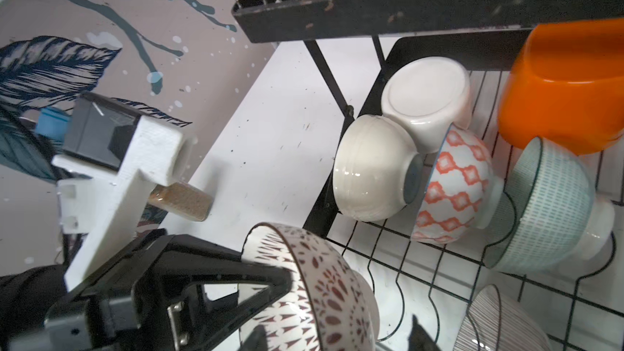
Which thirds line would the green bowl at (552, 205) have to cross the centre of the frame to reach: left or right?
Left.
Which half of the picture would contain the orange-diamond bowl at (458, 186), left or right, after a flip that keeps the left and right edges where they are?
Right.
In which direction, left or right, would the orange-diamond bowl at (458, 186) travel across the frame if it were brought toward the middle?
Left.
